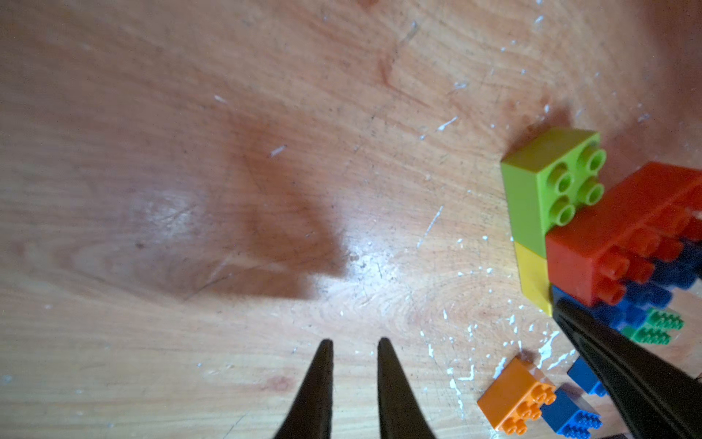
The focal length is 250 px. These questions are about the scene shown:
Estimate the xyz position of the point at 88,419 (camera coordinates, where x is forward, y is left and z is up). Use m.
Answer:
(0.100, 0.108, -0.078)

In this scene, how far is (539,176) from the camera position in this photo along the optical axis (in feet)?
0.337

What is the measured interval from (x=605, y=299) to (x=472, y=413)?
0.151 meters

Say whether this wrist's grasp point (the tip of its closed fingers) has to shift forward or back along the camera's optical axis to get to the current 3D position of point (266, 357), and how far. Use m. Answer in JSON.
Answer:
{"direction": "forward", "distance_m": 0.021}

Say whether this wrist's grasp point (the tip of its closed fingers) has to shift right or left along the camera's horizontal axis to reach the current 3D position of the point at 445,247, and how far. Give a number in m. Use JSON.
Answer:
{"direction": "right", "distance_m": 0.046}

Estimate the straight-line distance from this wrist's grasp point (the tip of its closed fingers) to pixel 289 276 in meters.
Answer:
0.038

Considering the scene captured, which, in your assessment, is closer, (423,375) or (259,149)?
(259,149)

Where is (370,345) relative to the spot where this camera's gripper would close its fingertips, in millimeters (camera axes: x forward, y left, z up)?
(40, -9, -17)

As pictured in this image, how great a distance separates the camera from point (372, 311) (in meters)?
0.126

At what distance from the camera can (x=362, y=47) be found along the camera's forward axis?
8.0cm

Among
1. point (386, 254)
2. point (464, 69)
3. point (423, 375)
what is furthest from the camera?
point (423, 375)

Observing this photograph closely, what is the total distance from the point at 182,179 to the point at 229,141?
0.019 meters

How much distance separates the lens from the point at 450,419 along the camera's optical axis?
197mm

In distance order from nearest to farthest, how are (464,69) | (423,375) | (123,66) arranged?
(123,66) < (464,69) < (423,375)

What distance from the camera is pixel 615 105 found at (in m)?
0.126

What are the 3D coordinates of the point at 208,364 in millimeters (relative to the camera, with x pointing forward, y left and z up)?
(107, 64, -62)

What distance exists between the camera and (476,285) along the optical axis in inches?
5.68

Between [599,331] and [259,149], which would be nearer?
[259,149]

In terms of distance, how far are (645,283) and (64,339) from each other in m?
0.241

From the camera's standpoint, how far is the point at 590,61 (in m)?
0.110

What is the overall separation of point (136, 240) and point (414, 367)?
15.7 cm

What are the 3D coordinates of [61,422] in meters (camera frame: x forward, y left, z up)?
(0.097, 0.115, -0.077)

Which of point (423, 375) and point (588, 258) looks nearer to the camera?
point (588, 258)

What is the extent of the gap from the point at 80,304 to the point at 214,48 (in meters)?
0.091

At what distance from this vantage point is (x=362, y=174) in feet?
0.317

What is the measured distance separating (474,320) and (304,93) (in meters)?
0.156

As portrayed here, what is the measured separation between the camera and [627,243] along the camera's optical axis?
0.109 meters
